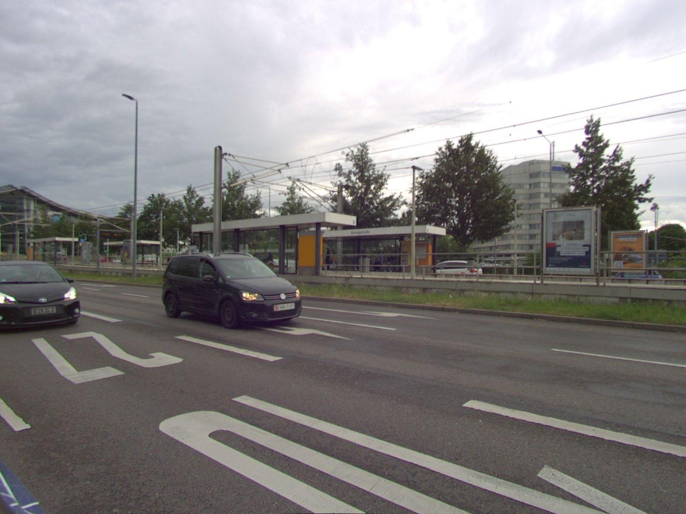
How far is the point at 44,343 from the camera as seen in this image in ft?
25.3

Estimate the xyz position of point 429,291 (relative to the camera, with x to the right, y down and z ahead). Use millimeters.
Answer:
(2987, 1143, 14876)

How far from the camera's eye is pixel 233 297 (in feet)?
31.5

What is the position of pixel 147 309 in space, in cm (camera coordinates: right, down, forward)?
(-593, 156, 1286)

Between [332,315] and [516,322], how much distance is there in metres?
4.48

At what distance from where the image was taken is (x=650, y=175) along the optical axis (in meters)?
30.5

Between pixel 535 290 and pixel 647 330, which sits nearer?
pixel 647 330

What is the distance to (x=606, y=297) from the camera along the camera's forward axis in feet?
37.9

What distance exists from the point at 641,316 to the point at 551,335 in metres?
2.68

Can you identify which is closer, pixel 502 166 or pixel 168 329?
pixel 168 329

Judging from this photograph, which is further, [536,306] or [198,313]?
[536,306]

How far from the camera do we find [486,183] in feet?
119

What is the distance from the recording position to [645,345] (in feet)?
23.7

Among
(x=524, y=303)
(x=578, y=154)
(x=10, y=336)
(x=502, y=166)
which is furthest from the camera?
(x=502, y=166)

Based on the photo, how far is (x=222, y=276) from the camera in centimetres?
1140

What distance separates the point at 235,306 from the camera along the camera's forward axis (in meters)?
9.37

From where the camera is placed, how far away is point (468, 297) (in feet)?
44.3

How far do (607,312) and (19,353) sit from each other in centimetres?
1150

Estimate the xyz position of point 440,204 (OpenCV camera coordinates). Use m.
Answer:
(8.48, -4.45, 37.43)

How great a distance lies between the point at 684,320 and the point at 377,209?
38.3m

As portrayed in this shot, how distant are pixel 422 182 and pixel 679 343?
1299 inches

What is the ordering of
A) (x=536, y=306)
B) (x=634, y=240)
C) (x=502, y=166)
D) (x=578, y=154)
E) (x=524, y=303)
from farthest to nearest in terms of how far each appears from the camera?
(x=502, y=166) > (x=578, y=154) > (x=634, y=240) > (x=524, y=303) > (x=536, y=306)

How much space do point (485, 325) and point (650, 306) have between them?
427 centimetres
